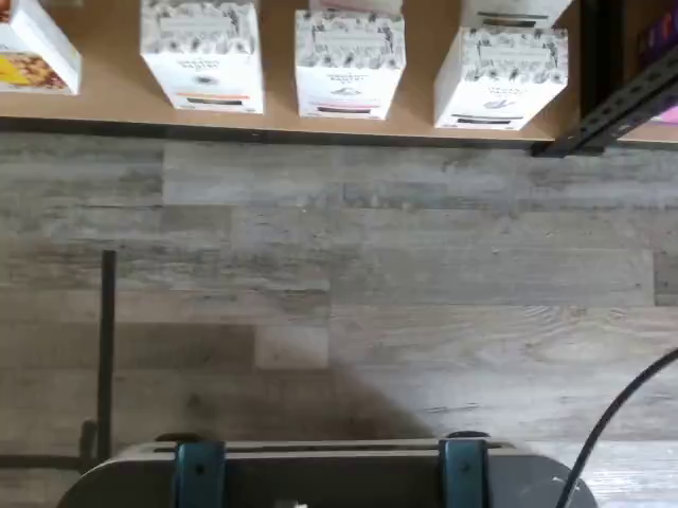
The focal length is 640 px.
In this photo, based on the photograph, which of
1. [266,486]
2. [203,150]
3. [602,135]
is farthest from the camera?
[203,150]

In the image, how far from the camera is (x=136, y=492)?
55.2 cm

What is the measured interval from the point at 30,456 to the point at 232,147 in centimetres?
52.2

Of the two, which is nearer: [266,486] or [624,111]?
[266,486]

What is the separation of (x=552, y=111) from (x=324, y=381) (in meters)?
0.501

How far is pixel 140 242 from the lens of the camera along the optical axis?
929 millimetres

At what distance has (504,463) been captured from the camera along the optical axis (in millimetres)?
579

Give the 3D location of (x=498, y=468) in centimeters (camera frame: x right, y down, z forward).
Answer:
(13.5, 18.2, 57.8)

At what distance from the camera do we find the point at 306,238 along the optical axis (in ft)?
3.089

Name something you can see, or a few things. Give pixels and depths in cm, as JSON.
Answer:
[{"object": "yellowish strip", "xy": [212, 95], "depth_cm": 81.7}, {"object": "reddish strip", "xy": [346, 105], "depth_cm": 82.7}]

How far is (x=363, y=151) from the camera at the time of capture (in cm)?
96.0

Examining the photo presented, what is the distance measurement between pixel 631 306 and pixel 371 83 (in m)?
0.526

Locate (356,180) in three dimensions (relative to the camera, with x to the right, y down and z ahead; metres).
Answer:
(0.012, -0.128, 0.955)

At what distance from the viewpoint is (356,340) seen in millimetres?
931

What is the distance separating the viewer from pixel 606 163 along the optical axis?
3.204 ft

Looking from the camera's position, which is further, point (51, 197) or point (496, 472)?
point (51, 197)

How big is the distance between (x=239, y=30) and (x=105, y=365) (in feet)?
1.656

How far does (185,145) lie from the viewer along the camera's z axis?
944 millimetres
